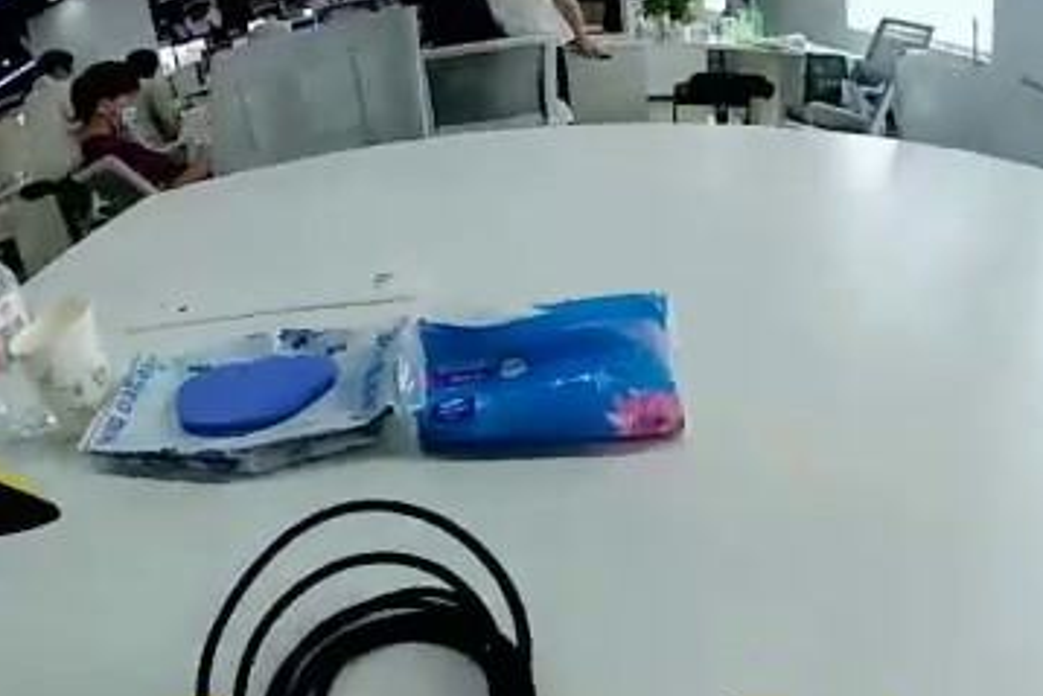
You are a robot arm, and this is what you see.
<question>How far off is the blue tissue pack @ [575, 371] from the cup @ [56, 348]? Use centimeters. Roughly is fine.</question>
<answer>~33 centimeters</answer>
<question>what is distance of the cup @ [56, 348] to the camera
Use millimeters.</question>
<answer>Looks like 347 millimeters.</answer>
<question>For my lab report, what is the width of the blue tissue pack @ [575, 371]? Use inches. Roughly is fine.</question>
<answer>About 3 inches, judging by the image.</answer>
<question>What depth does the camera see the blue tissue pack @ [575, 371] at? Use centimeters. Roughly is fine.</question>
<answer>31 centimeters from the camera.</answer>
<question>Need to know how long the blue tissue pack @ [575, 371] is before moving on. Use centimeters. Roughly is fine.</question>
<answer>It's about 13 centimeters long.</answer>
